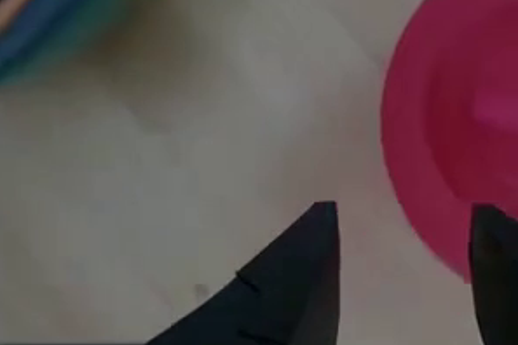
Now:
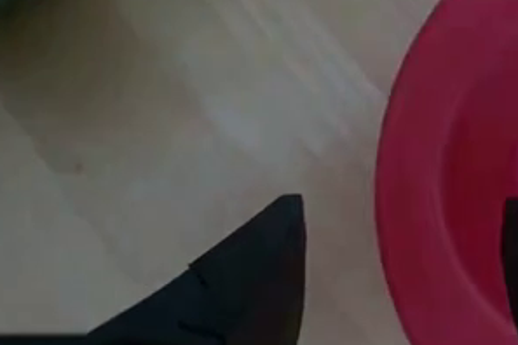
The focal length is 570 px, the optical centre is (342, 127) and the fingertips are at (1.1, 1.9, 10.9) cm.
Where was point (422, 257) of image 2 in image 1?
[414, 172]
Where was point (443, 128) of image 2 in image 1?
[422, 87]
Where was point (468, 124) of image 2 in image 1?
[438, 84]
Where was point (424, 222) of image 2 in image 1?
[413, 149]
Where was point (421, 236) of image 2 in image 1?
[412, 159]
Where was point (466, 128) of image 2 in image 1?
[437, 86]
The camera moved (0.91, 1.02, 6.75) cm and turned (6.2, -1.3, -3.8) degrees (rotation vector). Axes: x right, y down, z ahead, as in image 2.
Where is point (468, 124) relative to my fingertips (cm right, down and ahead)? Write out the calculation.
In image 1: (438, 84)
Lens distortion: small
Corrected for the turn = (438, 84) rotated by (-6.2, 1.3, 3.8) degrees = (452, 153)
Shift in y = 153 - 124 = 29 px
Pixels from centre = 153 - 127 = 26 px
Depth = (focal length * move down - pixels from centre * move ahead) / shift = (570 * 1.02 - 26 * 6.75) / 29 = (581.4 - 175.5) / 29 = 405.9 / 29 = 14.0 cm
Right of the camera = (x - centre x) * depth / focal length = (468 - 342) * 14.0 / 570 = 3.1 cm
Down from the camera = (y - centre y) * depth / focal length = (124 - 127) * 14.0 / 570 = -0.1 cm
Offset = (right, down, depth) - fingertips = (3.1, -0.1, 14.0) - (1.1, 1.9, 10.9) = (2.0, -2.0, 3.1) cm
Would closing now pinch that exact spot? no
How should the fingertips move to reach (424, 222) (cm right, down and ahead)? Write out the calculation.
In image 1: (413, 149)
Lens distortion: small
Corrected for the turn = (413, 149) rotated by (-6.2, 1.3, 3.8) degrees = (423, 217)
Shift in y = 217 - 222 = -5 px, too small to triangulate
Depth by eye ~ 13.3 cm
Right of the camera = (x - centre x) * depth / focal length = (424 - 342) * 13.3 / 570 = 1.9 cm
Down from the camera = (y - centre y) * depth / focal length = (222 - 127) * 13.3 / 570 = 2.2 cm
Offset = (right, down, depth) - fingertips = (1.9, 2.2, 13.3) - (1.1, 1.9, 10.9) = (0.8, 0.3, 2.4) cm
Would closing now pinch that exact spot? no
